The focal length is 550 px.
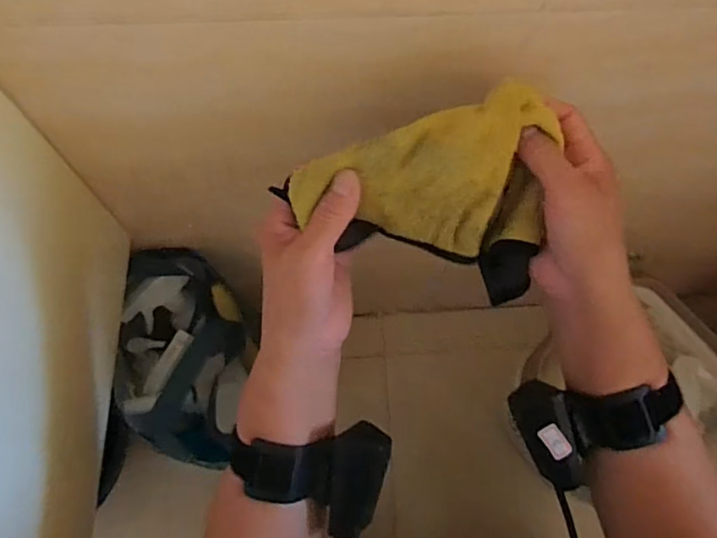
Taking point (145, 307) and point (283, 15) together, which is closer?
point (283, 15)

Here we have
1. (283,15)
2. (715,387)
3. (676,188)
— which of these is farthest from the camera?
(676,188)

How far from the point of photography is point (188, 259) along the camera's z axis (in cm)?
62.5

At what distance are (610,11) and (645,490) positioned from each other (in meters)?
0.300

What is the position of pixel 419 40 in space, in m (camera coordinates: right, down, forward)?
(0.040, -0.147, 0.347)

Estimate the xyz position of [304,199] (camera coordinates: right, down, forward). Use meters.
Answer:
(-0.032, -0.042, 0.331)

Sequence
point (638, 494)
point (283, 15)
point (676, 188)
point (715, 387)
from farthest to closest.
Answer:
1. point (676, 188)
2. point (715, 387)
3. point (638, 494)
4. point (283, 15)

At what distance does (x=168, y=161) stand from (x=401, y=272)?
41.6 centimetres

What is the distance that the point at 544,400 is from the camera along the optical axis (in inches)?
14.26

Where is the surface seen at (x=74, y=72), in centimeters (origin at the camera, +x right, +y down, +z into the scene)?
(-18.5, -12.9, 36.2)

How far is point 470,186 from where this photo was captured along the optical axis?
331 millimetres

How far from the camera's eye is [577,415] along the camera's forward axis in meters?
0.368

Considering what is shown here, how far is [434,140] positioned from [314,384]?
0.168 metres

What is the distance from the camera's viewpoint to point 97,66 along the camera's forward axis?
1.178 ft

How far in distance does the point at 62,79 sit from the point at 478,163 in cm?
27.7

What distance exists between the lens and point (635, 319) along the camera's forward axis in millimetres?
336

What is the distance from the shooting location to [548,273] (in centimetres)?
35.5

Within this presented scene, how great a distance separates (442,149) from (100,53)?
0.735ft

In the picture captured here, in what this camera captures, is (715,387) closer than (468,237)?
No

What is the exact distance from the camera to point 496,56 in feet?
1.185

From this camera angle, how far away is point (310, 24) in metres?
0.328

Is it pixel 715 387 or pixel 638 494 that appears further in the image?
pixel 715 387

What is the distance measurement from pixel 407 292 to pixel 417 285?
0.056ft
